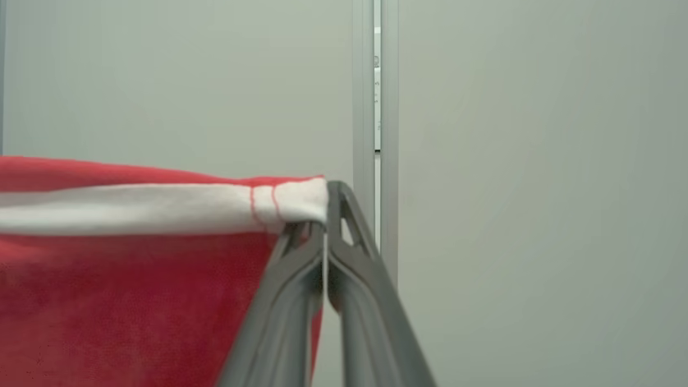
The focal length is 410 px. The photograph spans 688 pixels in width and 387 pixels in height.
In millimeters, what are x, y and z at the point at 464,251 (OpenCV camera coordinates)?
(179, 85, 629)

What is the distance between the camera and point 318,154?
63.8cm

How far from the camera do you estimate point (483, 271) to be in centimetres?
62.3

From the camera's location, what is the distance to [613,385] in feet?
1.895

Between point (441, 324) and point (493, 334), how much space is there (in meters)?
0.074

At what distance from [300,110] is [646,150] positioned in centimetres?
47.9

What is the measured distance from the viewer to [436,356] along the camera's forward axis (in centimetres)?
64.6

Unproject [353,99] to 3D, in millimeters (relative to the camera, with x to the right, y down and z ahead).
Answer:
(15, -144, 617)

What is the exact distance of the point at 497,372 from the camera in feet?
2.041

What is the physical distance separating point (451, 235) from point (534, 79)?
254mm

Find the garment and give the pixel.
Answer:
(17,311)

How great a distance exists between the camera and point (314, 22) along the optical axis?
61.7 cm

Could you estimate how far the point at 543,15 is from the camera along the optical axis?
57.2 cm

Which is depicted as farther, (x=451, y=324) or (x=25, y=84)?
(x=25, y=84)

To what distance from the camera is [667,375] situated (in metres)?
0.558

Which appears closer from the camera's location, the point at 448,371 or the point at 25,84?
the point at 448,371

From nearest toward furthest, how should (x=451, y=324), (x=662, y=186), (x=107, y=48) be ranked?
(x=662, y=186) < (x=451, y=324) < (x=107, y=48)

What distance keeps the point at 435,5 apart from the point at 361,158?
26.1cm
